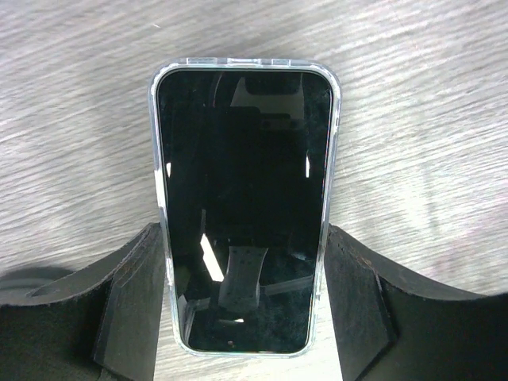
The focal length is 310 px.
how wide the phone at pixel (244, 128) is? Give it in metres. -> 0.075
